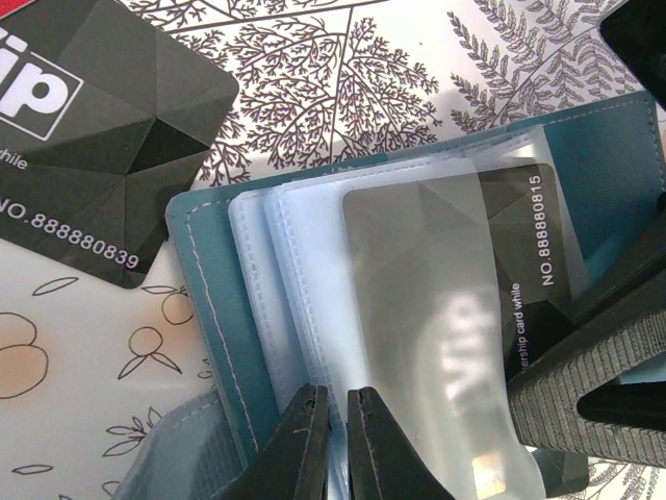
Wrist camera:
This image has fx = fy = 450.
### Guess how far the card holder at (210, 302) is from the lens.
3.7 inches

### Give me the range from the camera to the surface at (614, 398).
4.4 inches

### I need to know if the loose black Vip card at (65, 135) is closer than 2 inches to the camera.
no

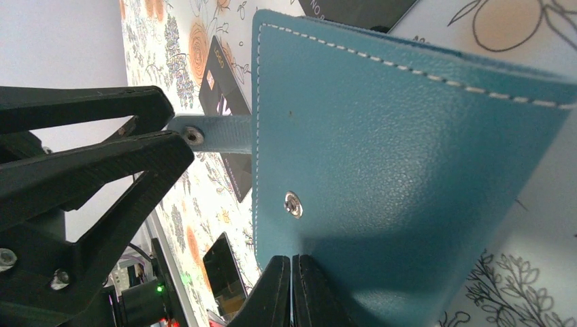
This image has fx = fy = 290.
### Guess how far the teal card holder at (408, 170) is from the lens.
2.2 inches

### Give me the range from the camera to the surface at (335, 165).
2.8 inches

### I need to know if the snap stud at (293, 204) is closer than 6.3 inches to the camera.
yes

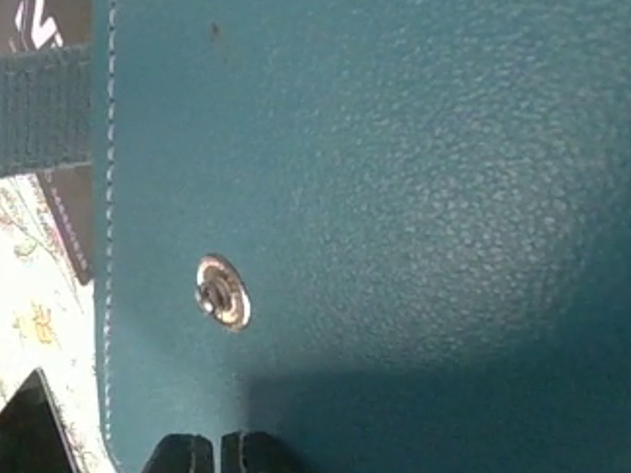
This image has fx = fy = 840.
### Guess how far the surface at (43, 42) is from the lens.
6.5 inches

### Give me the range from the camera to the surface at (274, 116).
3.0 inches

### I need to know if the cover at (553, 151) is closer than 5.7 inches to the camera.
yes

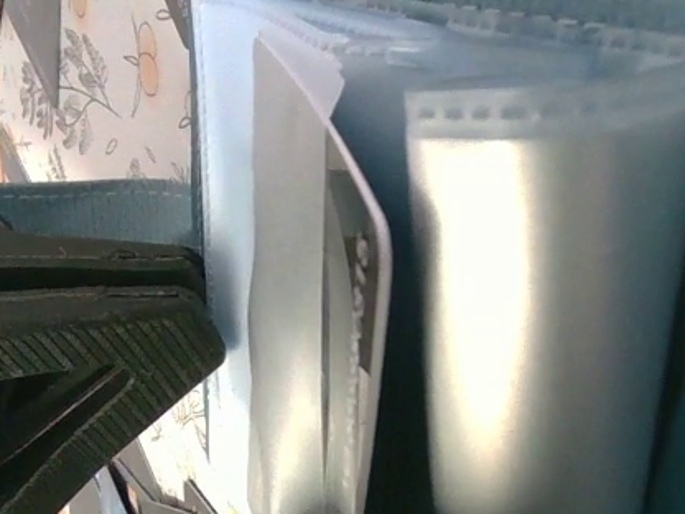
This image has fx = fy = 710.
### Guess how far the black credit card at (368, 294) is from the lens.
2.8 inches

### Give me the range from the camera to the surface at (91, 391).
4.7 inches

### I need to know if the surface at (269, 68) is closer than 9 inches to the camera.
yes

